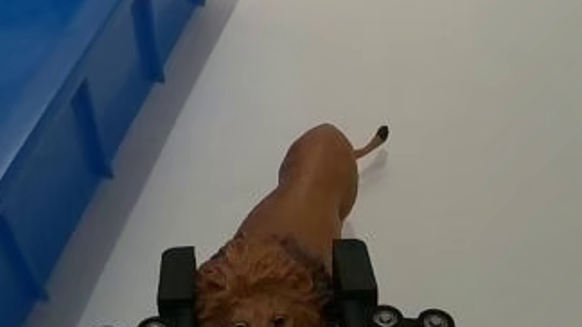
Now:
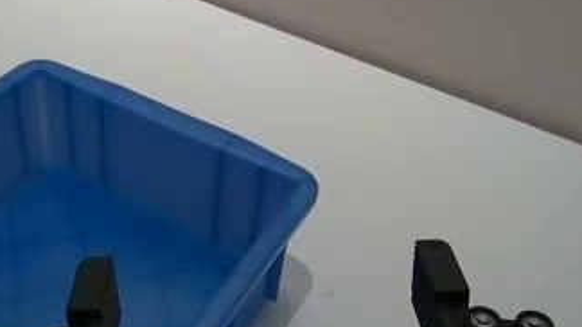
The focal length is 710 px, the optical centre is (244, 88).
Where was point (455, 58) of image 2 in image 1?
out of view
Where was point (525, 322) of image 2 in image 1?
on the gripper
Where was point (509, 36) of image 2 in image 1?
out of view
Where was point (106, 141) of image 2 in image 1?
out of view
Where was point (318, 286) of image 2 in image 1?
out of view
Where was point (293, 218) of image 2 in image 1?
out of view
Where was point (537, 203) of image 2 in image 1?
out of view
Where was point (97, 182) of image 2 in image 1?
out of view
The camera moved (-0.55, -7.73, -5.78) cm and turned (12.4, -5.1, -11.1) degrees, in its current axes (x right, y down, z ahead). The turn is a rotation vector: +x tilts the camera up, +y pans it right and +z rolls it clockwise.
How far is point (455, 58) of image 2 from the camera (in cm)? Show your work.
In image 1: out of view, so can't triangulate
Depth ≈ 51.9 cm
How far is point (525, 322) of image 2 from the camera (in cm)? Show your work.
In image 1: it moves with the camera, so can't triangulate
Depth ≈ 14.8 cm
